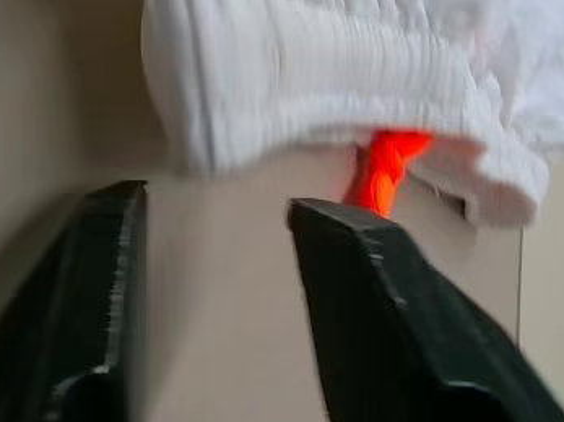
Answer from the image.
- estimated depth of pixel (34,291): 6.5 centimetres
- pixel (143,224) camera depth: 8.3 centimetres
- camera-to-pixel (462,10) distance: 14.3 centimetres
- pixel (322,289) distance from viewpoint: 8.7 centimetres
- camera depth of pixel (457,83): 14.6 centimetres
